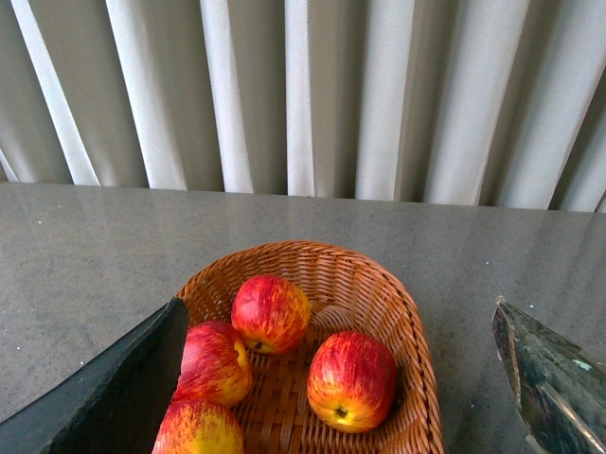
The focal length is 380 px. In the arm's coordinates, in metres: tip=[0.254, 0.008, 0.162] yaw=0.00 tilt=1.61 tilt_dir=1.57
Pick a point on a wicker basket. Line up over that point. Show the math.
Wicker basket: at (352, 292)
Spot straight below the gripper: below the picture
Gap right in the picture ≈ 0.051 m
Gap up in the picture ≈ 0.259 m
Picture right, in the arm's axes = (cos(yaw), sin(yaw)) = (cos(0.00), sin(0.00)) = (1.000, 0.000)
Picture up, in the arm's axes = (-sin(yaw), cos(yaw)) = (0.000, 1.000)
Move = gap right × picture right + gap up × picture up = 0.051 × (1.000, 0.000) + 0.259 × (0.000, 1.000) = (0.051, 0.259) m
New position = tip + move = (0.254, 0.008) + (0.051, 0.259) = (0.305, 0.267) m
Distance to move = √(0.051² + 0.259²) = 0.264 m
Lined up before the move (within 0.02 m)? 0.264 ≥ 0.02, so no
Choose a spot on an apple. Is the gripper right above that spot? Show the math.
Apple: at (352, 377)
Spot straight below the gripper: below the picture
Gap right in the picture ≈ 0.031 m
Gap up in the picture ≈ 0.111 m
Picture right, in the arm's axes = (cos(yaw), sin(yaw)) = (cos(0.00), sin(0.00)) = (1.000, 0.000)
Picture up, in the arm's axes = (-sin(yaw), cos(yaw)) = (0.000, 1.000)
Move = gap right × picture right + gap up × picture up = 0.031 × (1.000, 0.000) + 0.111 × (0.000, 1.000) = (0.031, 0.111) m
New position = tip + move = (0.254, 0.008) + (0.031, 0.111) = (0.285, 0.119) m
Distance to move = √(0.031² + 0.111²) = 0.115 m
Lined up (within 0.02 m)? 0.115 ≥ 0.02, so no
